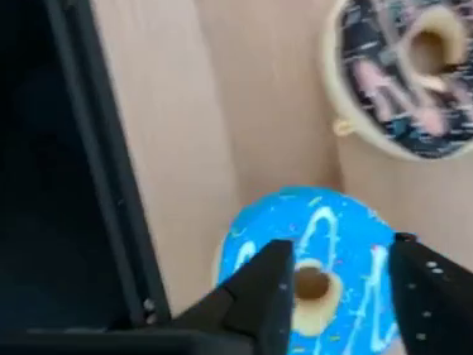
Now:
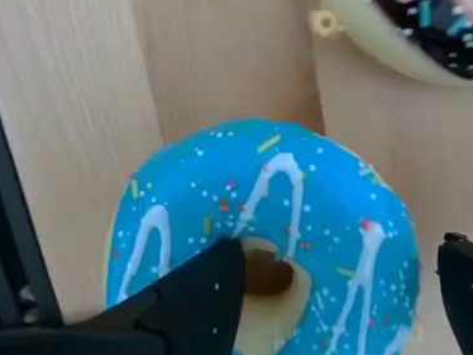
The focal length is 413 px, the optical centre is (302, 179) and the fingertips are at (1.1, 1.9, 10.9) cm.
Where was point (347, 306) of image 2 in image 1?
[365, 298]
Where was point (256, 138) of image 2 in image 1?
[306, 198]
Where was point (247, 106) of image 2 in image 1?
[294, 175]
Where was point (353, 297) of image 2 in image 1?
[368, 293]
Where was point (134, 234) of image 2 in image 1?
[234, 260]
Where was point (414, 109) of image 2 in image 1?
[401, 174]
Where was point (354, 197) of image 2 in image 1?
[366, 231]
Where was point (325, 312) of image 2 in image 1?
[351, 303]
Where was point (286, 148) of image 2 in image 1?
[325, 203]
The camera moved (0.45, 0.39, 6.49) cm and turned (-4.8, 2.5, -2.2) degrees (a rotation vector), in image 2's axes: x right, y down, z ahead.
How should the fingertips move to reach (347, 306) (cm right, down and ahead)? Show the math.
Match in image 1: (365, 298)
Lens distortion: small
Without the rotation = (365, 298) rotated by (4.8, -2.5, 2.2) degrees = (342, 263)
Disparity in y = 263 − 306 = -43 px
Pixels from centre = 263 − 179 = 84 px
Depth = (focal length × move down − pixels from centre × move ahead) / disparity = (413 × 0.39 − 84 × 6.49) / (-43) = (161.07 − 545.16) / (-43) = -384.09 / (-43) = 8.9 cm
Right of the camera = (x − centre x) × depth / focal length = (347 − 302) × 8.9 / 413 = 1.0 cm
Down from the camera = (y − centre y) × depth / focal length = (306 − 179) × 8.9 / 413 = 2.7 cm
From the fingertips = (right, down, depth) − fingertips = (1.0, 2.7, 8.9) − (1.1, 1.9, 10.9) = (-0.1, 0.8, -2.0) cm
If I closed now, would that point be between the fingertips? yes
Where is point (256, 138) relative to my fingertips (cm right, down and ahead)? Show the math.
Match in image 1: (306, 198)
Lens distortion: small
Without the rotation = (306, 198) rotated by (4.8, -2.5, 2.2) degrees = (288, 163)
Disparity in x = 288 − 256 = 32 px
Pixels from centre = 288 − 302 = -14 px
Depth = (focal length × move right − pixels from centre × move ahead) / disparity = (413 × 0.45 − (-14) × 6.49) / 32 = (185.85 − (-90.86)) / 32 = 276.71 / 32 = 8.6 cm
Right of the camera = (x − centre x) × depth / focal length = (256 − 302) × 8.6 / 413 = -1.0 cm
Down from the camera = (y − centre y) × depth / focal length = (138 − 179) × 8.6 / 413 = -0.9 cm
From the fingertips = (right, down, depth) − fingertips = (-1.0, -0.9, 8.6) − (1.1, 1.9, 10.9) = (-2.1, -2.8, -2.3) cm
If I closed now, would that point be between the fingertips? no
